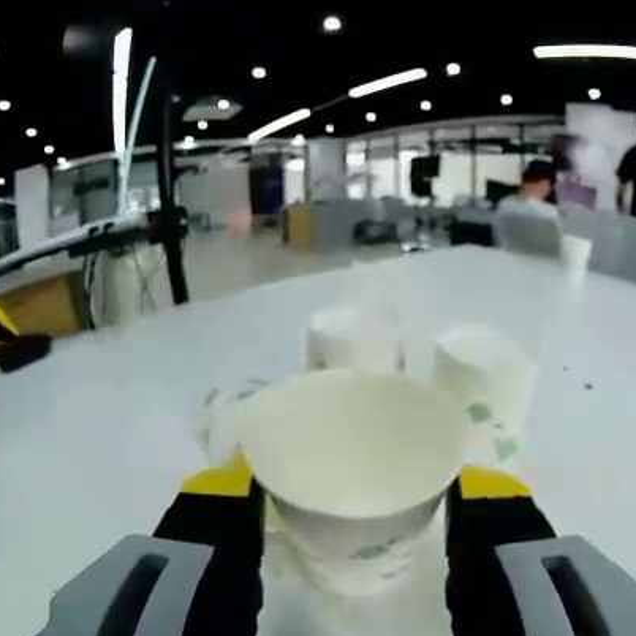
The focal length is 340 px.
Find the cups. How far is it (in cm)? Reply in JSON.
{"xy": [359, 339], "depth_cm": 17.4}
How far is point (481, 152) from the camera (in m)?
4.83
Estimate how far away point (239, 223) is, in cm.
569.0
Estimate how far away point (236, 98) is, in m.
4.20
